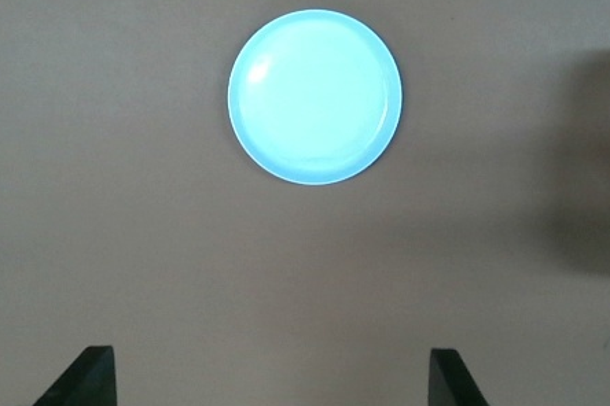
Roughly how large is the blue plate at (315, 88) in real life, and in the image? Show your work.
Physical size ≈ 18.6 cm
Edges: (315, 10), (315, 184)
Size in the image = 184 - 10 = 174 px
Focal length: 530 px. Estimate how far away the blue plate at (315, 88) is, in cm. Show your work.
Depth = focal length × physical size / size in the image = 530 × 18.6 / 174 = 56.7 cm
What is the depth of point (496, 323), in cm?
62.2
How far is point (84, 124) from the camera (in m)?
0.59
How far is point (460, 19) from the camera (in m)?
0.57
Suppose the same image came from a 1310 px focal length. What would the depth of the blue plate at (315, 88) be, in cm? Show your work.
Depth = focal length × physical size / size in the image = 1310 × 18.6 / 174 = 140.0 cm
